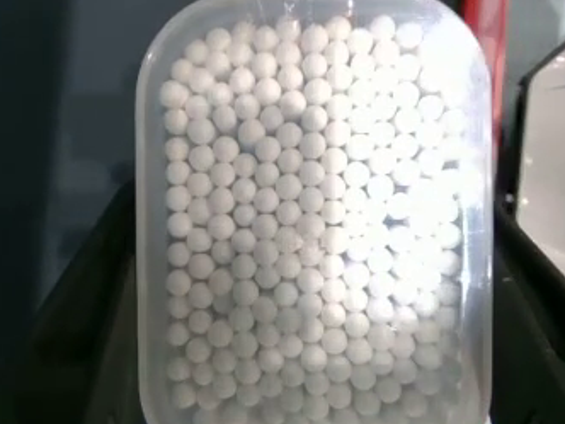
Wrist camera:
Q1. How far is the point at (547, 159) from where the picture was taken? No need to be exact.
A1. Looks like 0.81m.

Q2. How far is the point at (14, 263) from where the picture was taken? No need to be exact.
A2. Looks like 0.22m.

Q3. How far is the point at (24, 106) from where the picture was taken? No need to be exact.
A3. Looks like 0.23m.

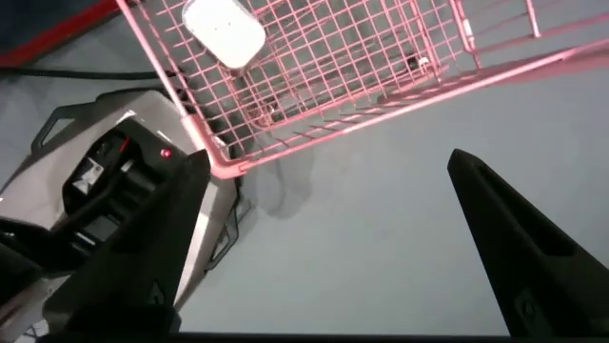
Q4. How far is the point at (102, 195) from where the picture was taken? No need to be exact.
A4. Looks like 0.73m.

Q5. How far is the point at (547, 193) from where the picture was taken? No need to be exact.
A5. Looks like 1.14m.

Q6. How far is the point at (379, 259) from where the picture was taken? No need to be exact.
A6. Looks like 1.18m.

